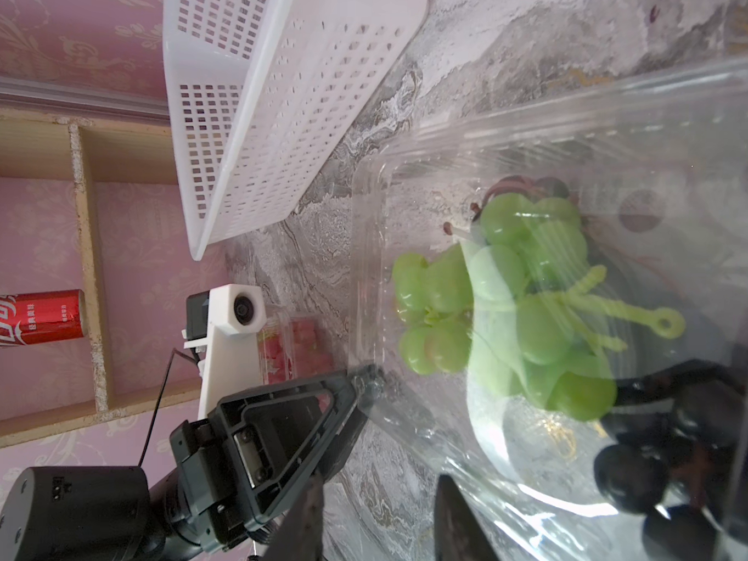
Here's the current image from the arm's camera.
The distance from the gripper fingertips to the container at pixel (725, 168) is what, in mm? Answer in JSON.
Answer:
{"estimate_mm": 148}
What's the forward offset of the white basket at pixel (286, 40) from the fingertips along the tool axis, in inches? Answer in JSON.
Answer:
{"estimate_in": 5.4}
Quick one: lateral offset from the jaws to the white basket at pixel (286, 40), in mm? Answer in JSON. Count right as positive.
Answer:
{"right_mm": -42}
